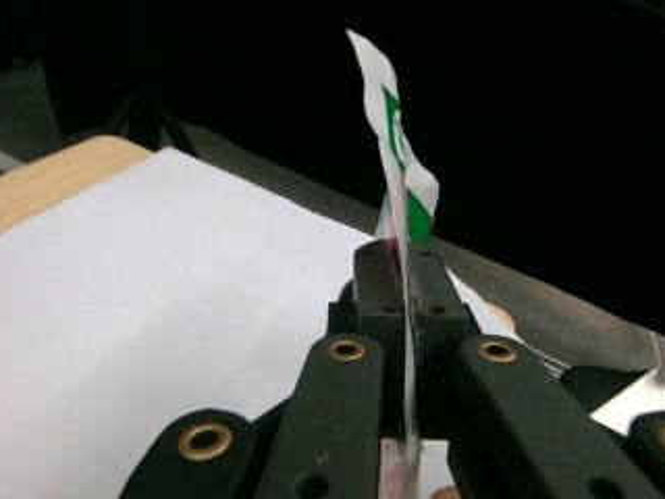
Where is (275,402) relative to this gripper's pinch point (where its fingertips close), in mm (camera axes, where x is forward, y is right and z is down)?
(250, -60, 115)

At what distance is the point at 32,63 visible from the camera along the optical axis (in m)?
2.13

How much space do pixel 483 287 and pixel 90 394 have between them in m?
1.46

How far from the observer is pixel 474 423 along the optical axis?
0.07 metres

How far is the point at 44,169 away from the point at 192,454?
59.9 cm

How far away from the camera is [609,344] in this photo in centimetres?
154.9

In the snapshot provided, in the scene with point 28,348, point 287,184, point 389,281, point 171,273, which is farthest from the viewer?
point 287,184

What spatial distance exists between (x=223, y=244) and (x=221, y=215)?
0.05 m

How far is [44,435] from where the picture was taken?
11.98 inches

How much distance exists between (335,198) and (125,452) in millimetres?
1539

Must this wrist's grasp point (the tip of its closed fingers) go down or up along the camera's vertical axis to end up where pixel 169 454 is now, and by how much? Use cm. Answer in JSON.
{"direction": "down", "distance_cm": 1.7}

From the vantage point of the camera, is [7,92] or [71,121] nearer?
[71,121]

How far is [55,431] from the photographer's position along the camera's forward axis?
0.31 m

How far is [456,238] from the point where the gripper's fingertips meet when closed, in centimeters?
133.2

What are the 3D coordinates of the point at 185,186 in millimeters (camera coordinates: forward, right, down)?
(549, -175, -76)

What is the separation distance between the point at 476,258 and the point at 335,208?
1.913ft

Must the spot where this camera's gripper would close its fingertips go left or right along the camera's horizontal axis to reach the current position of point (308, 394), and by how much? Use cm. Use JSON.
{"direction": "left", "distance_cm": 1.8}

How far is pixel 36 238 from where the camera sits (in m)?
0.43

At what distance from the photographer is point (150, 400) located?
34.0 cm

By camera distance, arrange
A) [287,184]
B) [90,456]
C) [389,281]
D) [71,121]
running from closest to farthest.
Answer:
[389,281] < [90,456] < [71,121] < [287,184]

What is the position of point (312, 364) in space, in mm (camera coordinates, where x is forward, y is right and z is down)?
(68, -3, 17)

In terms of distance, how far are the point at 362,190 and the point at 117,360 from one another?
44.57 inches

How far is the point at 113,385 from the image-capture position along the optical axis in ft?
1.12

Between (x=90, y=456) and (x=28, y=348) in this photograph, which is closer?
(x=90, y=456)

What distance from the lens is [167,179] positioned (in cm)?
55.0

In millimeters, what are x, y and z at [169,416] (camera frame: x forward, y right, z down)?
(333, -118, 122)

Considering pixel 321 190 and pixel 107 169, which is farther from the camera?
pixel 321 190
